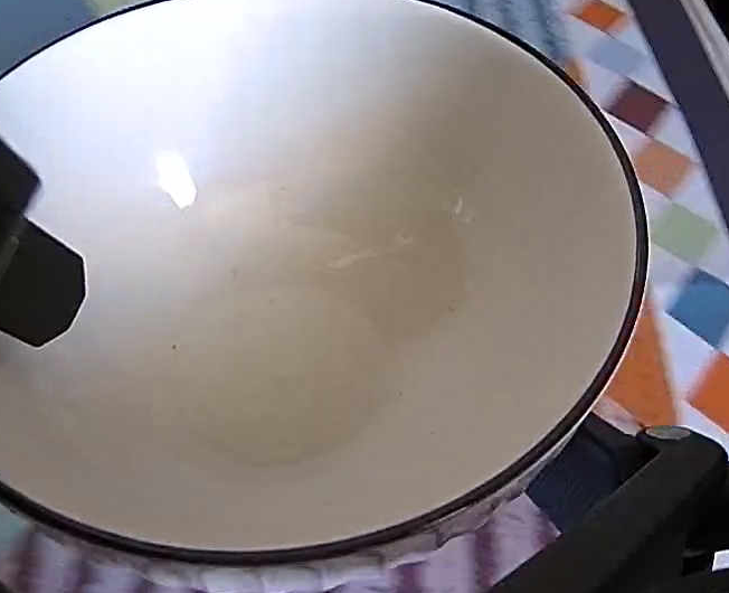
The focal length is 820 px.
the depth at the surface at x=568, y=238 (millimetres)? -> 121
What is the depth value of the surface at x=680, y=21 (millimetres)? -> 264
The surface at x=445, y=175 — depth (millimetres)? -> 141
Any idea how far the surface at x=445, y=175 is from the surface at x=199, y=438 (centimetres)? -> 6.0
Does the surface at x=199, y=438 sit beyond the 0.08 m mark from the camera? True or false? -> True.
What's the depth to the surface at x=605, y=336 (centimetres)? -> 10.5
